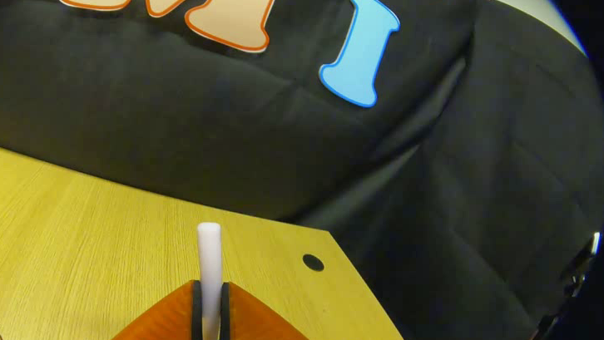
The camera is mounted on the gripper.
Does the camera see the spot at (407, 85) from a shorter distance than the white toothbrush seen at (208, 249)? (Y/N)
N
